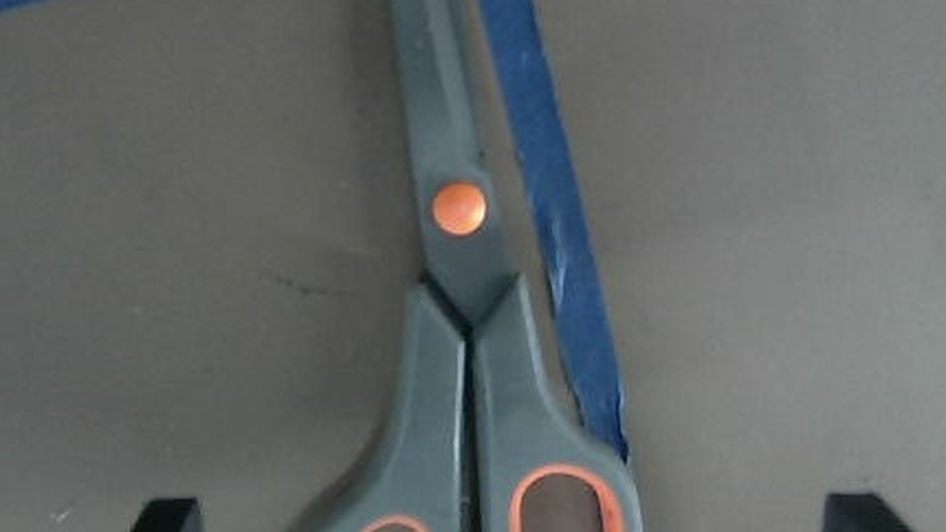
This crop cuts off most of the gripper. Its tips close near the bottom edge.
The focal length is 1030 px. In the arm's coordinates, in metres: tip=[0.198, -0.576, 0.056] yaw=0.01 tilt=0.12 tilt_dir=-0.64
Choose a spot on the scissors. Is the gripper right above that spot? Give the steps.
Scissors: at (476, 434)
Spot straight below the gripper: (476, 383)
Offset right in the picture: about 0.000 m
Offset up in the picture: about -0.012 m
Picture right, in the arm's axes = (cos(yaw), sin(yaw)) = (cos(0.01), sin(0.01)) = (1.000, 0.010)
Picture up, in the arm's axes = (-sin(yaw), cos(yaw)) = (-0.010, 1.000)
Move = offset right * picture right + offset up * picture up = 0.000 * (1.000, 0.010) + (-0.012) * (-0.010, 1.000) = (0.000, -0.012) m
Target = tip + move = (0.198, -0.576) + (0.000, -0.012) = (0.198, -0.588) m
Length of the move = sqrt(0.000^2 + (-0.012)^2) = 0.012 m
Lined up (within 0.02 m)? 0.012 < 0.02, so yes
